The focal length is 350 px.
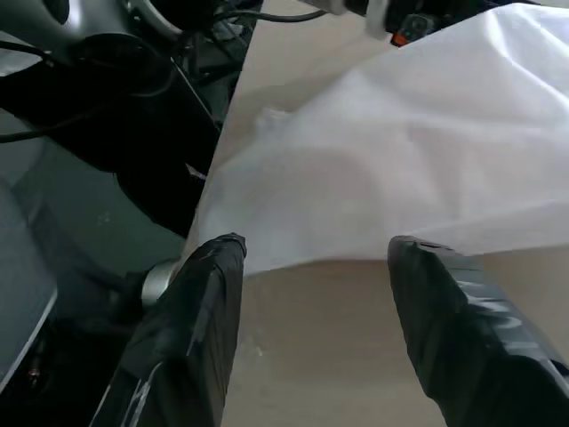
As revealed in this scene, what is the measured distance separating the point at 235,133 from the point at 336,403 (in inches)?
8.70

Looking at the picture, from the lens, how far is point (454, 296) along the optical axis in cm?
6.3

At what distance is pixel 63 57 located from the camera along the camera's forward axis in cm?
26.7

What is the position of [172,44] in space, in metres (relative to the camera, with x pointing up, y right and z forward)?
(0.149, -0.093, 0.306)

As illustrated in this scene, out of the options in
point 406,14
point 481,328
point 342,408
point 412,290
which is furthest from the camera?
point 406,14

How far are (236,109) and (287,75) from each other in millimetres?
57

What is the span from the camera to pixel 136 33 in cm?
28.8

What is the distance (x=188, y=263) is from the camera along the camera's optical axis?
3.15 inches

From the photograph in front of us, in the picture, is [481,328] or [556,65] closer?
[481,328]

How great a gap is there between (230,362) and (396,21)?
0.214 meters

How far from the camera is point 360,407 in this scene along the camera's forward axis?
12.7 cm

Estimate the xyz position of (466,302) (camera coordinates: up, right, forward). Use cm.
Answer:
(-1.6, 3.3, 6.1)

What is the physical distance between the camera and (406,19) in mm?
205

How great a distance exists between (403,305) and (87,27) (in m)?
0.294

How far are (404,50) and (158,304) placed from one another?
0.583 ft

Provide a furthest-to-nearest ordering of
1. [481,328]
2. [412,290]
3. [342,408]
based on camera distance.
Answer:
[342,408]
[412,290]
[481,328]

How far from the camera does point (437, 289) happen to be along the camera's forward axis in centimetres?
6.8

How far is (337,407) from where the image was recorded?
132 mm

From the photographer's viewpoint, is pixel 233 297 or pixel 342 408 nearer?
pixel 233 297

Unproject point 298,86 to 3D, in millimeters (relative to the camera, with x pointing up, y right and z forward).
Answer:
(110, 17, 303)

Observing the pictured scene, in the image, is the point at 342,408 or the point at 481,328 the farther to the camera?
the point at 342,408

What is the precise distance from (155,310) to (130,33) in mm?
289

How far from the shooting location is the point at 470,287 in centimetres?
6.4
